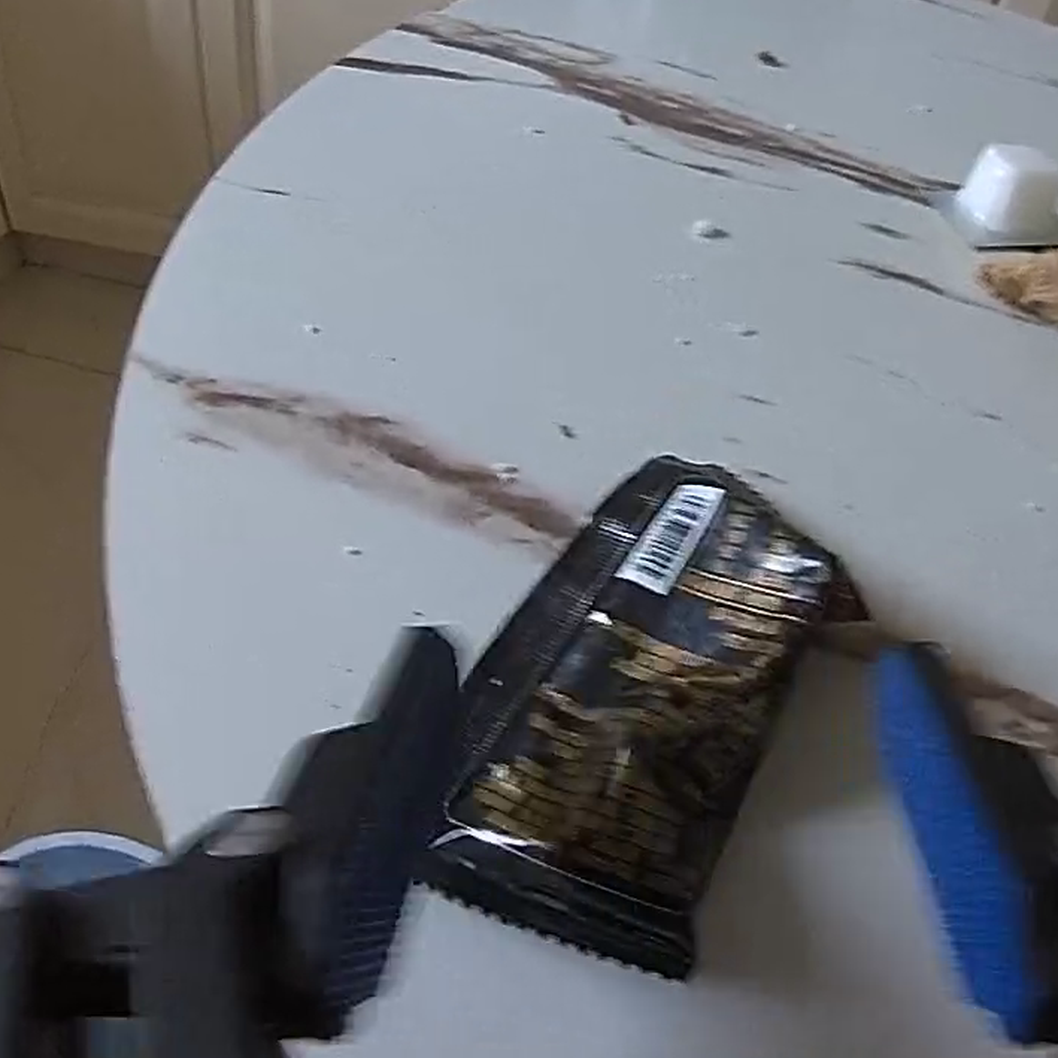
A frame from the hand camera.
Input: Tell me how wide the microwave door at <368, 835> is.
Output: not visible
